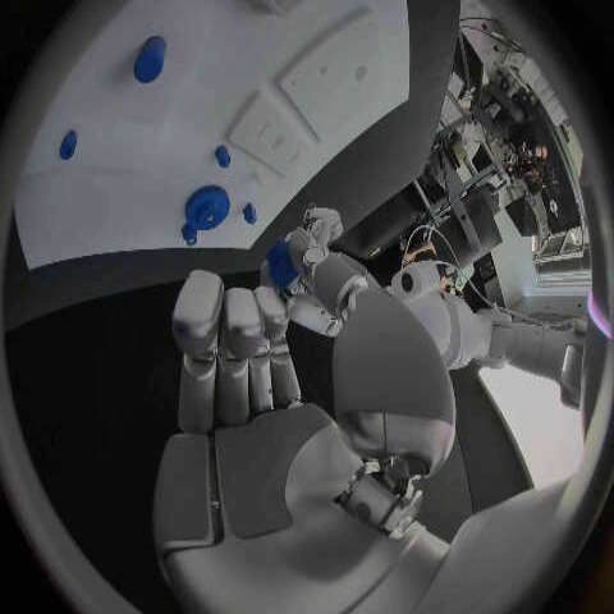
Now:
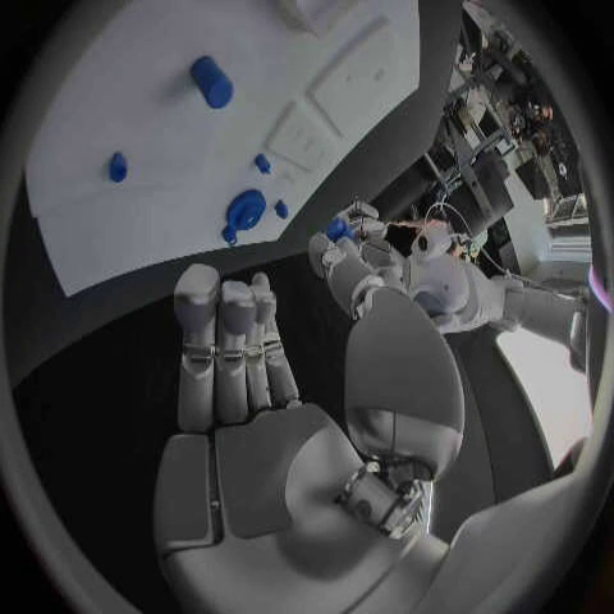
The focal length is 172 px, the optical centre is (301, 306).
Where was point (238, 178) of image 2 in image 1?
[197, 170]
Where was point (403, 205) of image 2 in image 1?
[391, 233]
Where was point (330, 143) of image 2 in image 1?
[305, 146]
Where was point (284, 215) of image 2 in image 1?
[253, 221]
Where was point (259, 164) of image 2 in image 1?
[220, 157]
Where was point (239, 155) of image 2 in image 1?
[197, 145]
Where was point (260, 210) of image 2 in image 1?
[224, 210]
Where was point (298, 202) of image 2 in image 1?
[270, 210]
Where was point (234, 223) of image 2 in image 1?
[193, 220]
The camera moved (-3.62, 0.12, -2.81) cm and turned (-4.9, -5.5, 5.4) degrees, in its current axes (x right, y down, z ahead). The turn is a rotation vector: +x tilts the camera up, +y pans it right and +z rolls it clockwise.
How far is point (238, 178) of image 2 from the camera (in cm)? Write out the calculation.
In image 1: (197, 170)
Lens distortion: too large to triangulate
Depth ≈ 17.4 cm
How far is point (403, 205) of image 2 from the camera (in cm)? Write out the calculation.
In image 1: (391, 233)
Lens distortion: too large to triangulate
Depth ≈ 121.4 cm
